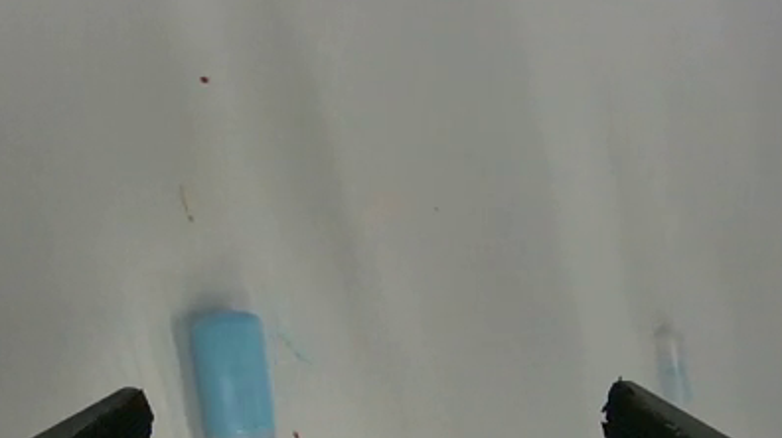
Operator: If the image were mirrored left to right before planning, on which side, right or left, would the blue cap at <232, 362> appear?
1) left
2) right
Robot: 2
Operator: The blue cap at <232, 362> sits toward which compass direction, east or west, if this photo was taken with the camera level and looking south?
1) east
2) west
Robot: 1
